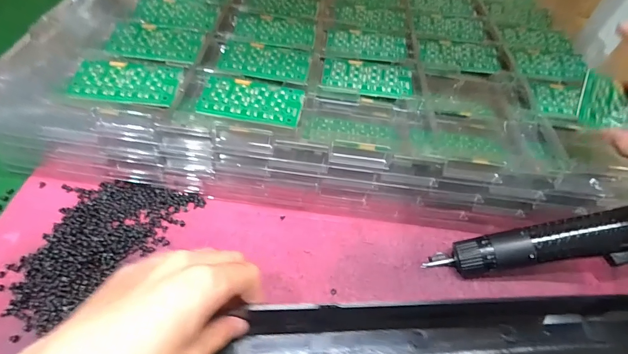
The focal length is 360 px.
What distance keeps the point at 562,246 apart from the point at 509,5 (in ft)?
1.327

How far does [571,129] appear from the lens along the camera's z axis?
0.381m

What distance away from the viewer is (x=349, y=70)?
38.6 centimetres

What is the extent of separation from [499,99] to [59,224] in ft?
1.531

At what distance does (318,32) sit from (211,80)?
16.4 centimetres

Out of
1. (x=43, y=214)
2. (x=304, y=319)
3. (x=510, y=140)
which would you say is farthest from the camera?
(x=510, y=140)

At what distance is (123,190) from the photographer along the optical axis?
350 millimetres

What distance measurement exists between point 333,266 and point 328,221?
4.8 cm

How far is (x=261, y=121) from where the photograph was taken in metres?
0.325

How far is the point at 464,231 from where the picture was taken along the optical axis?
0.367 m

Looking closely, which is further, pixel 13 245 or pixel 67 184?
pixel 67 184

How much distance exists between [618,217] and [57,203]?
1.618ft

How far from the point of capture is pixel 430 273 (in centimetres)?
33.4

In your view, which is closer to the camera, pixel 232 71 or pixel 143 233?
pixel 143 233

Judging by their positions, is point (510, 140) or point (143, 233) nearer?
point (143, 233)

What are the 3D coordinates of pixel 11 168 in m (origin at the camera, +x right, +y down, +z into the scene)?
(-0.311, -0.008, 0.366)

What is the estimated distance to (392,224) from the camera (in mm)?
361

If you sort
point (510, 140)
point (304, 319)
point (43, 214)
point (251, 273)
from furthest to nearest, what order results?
point (510, 140) > point (43, 214) > point (304, 319) > point (251, 273)

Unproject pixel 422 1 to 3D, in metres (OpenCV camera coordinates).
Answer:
(0.159, -0.258, 0.523)

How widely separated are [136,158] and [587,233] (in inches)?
15.77

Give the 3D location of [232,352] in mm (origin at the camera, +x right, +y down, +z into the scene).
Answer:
(-61, 132, 269)

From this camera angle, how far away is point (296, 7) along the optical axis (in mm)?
466

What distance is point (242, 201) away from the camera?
0.359 meters
